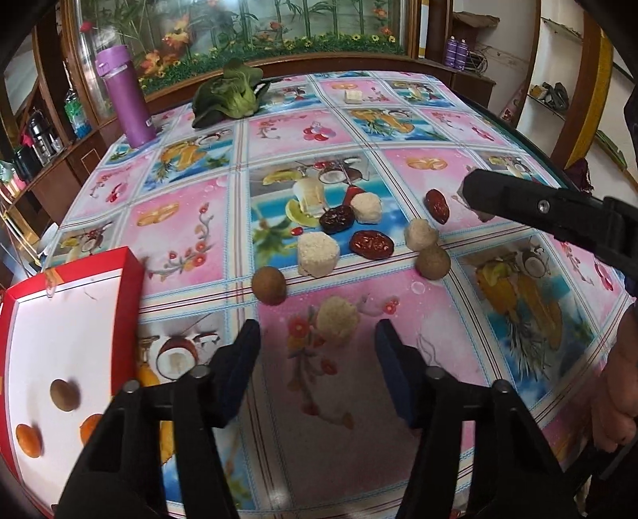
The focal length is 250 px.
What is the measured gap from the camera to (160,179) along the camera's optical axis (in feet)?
0.795

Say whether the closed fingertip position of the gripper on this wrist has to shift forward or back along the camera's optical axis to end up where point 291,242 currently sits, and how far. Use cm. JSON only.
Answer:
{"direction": "forward", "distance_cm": 4.5}

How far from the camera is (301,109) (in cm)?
32.9

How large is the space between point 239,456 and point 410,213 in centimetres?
20.7

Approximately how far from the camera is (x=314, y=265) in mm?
148

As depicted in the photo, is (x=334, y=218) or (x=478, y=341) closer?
(x=478, y=341)

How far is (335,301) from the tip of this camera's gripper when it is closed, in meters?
0.018

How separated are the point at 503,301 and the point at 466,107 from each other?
0.480m

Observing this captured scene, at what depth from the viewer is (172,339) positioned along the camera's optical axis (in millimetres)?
134

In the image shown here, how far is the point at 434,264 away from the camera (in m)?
0.141

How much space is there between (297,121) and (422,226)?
0.242 metres

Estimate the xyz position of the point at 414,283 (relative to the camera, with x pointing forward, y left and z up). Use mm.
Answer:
(151, -64, -13)

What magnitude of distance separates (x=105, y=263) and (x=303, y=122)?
28.8 cm

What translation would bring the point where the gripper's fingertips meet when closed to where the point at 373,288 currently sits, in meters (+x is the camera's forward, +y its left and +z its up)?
(0.020, -0.036, 0.019)

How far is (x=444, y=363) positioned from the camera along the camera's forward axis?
0.391 feet

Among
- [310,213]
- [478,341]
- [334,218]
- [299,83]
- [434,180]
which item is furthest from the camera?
[299,83]

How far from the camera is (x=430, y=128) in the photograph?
29.1cm

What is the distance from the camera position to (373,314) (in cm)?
14.1

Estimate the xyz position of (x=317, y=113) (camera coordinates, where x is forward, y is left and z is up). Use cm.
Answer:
(31.5, -0.1, 22.1)

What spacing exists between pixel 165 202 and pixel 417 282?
0.244 m

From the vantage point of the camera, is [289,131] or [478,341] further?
[289,131]

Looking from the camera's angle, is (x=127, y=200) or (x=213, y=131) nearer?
(x=127, y=200)

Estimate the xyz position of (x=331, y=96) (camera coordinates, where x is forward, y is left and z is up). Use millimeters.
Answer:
(369, -27, 301)

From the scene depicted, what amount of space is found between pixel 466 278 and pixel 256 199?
0.181m

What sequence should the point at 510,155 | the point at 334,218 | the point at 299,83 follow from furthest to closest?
the point at 299,83 → the point at 510,155 → the point at 334,218

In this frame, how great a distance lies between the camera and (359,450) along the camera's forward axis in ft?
0.316

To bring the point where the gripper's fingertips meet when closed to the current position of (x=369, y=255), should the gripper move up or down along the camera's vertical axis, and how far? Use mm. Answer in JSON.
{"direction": "up", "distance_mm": 40}
